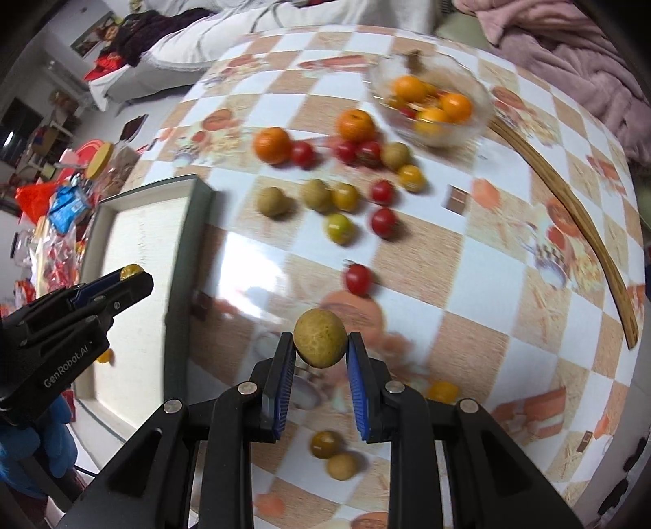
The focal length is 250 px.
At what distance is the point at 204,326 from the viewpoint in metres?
0.209

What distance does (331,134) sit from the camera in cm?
22.3

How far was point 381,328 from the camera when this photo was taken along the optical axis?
0.179m

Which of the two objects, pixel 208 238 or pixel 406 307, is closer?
pixel 406 307

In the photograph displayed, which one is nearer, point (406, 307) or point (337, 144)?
point (406, 307)

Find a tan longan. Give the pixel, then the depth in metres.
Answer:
[320, 343], 0.106 metres

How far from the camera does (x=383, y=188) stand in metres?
0.184

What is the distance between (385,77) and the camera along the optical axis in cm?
19.5

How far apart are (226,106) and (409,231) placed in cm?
29.4

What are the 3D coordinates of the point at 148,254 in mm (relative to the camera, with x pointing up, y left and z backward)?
(27, 195, -237)

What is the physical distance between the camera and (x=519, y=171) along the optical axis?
0.175 m

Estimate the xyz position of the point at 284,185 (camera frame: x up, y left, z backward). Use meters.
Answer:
(0.086, 0.032, -0.221)

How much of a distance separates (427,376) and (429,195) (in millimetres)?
146

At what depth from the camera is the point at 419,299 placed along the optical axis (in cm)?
17.7

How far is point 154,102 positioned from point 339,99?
214.1 centimetres

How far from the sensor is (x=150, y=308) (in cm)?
22.1

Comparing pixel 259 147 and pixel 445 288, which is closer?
pixel 445 288

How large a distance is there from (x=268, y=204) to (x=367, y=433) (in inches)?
7.12
